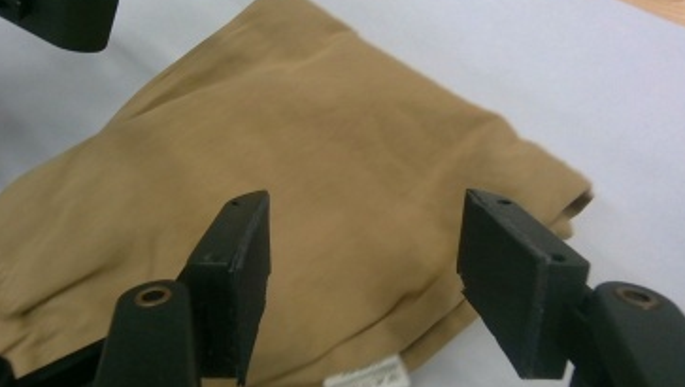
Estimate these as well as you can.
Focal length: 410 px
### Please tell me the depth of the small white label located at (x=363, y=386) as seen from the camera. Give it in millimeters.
121

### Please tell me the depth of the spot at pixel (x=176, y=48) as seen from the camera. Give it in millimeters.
239

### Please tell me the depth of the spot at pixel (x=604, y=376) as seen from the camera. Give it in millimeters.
64

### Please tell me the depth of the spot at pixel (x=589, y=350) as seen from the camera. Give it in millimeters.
68

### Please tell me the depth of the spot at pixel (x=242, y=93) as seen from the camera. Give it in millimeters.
195

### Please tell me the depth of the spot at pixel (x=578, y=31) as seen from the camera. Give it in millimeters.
217

